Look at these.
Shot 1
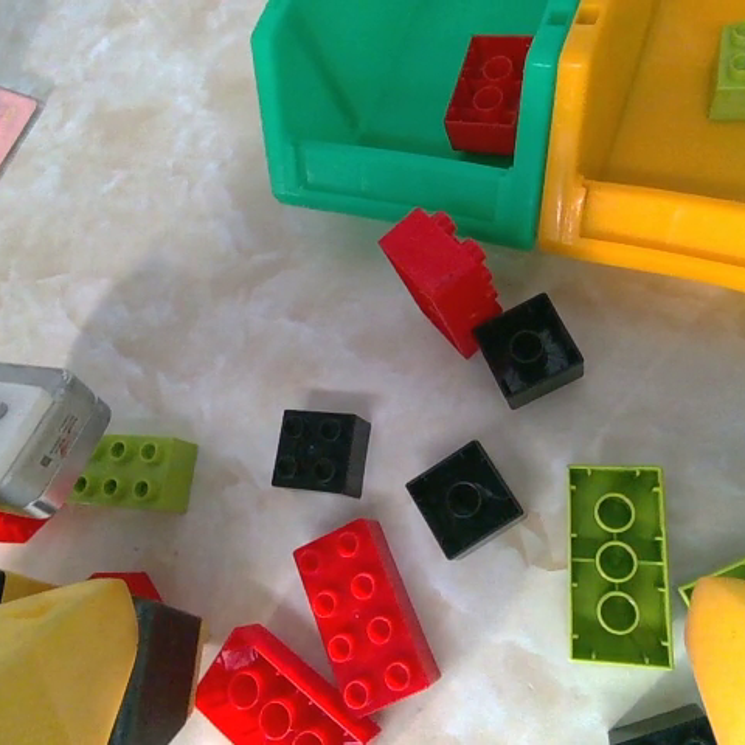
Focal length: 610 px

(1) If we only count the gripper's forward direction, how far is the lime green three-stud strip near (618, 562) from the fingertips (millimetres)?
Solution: 88 mm
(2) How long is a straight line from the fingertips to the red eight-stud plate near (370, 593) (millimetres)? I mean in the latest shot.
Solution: 133 mm
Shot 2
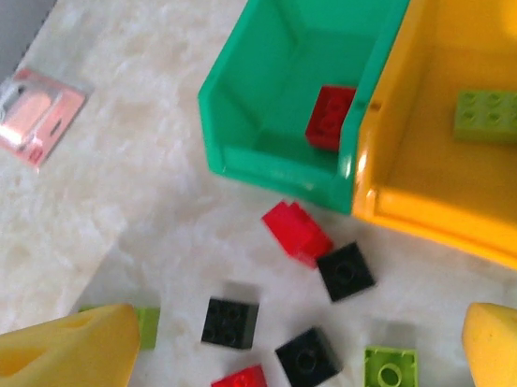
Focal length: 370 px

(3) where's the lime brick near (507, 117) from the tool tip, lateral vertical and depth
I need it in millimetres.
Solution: 142 mm to the right; 5 mm up; 174 mm forward
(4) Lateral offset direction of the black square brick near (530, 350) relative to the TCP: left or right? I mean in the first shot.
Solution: Right
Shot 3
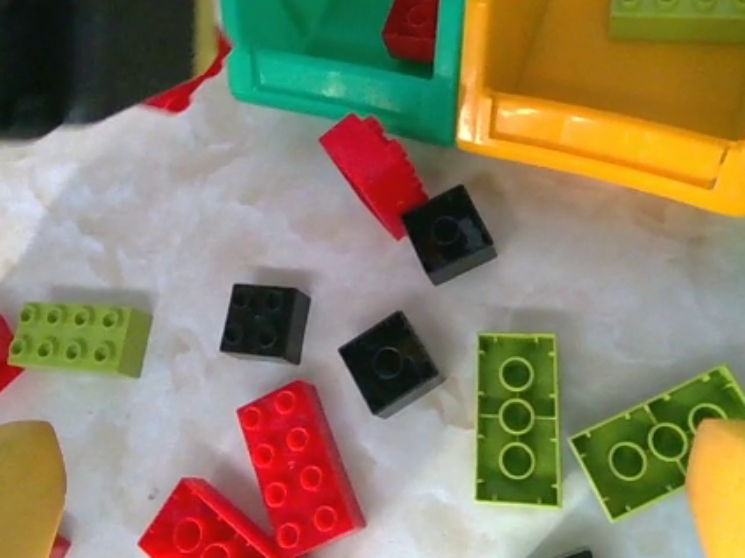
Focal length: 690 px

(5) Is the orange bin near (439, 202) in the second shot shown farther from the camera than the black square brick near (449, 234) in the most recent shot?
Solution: No
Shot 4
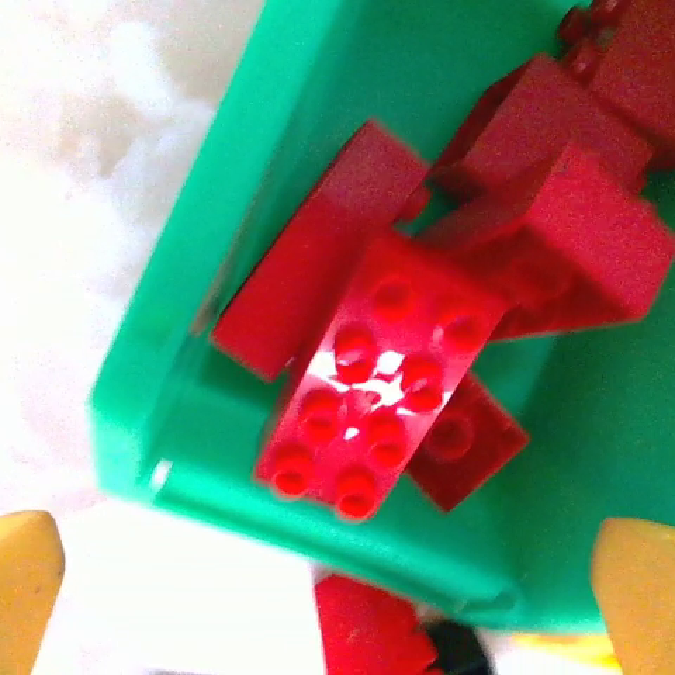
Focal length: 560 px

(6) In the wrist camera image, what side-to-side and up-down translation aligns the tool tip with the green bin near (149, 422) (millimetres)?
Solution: 30 mm to the left; 18 mm up
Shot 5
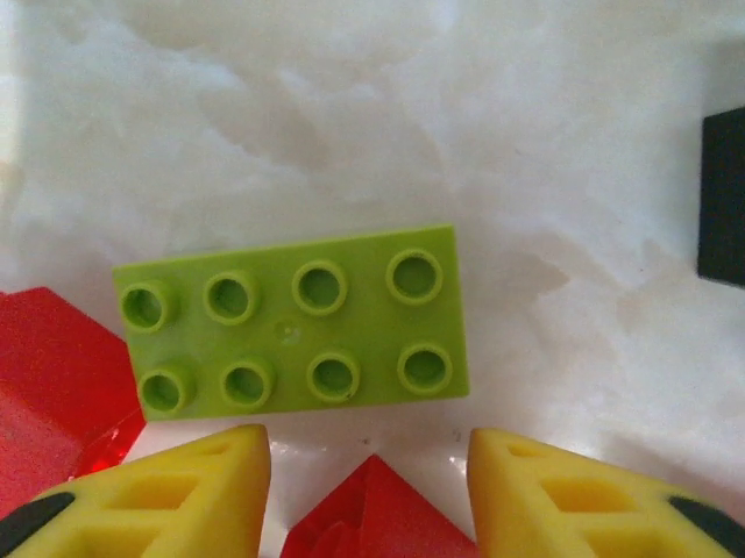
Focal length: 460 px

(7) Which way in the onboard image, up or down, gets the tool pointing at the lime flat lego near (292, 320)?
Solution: Up
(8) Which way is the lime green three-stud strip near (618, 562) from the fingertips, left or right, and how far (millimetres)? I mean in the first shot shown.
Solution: 70 mm to the right
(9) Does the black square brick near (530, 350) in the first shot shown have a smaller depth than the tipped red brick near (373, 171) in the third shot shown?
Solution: Yes
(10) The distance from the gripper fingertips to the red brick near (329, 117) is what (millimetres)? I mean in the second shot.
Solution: 213 mm
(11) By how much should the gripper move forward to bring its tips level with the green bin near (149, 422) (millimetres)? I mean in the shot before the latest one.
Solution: 9 mm
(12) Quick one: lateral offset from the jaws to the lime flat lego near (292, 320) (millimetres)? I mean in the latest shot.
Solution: 14 mm to the left
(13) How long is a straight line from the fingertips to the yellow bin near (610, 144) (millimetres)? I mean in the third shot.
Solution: 213 mm
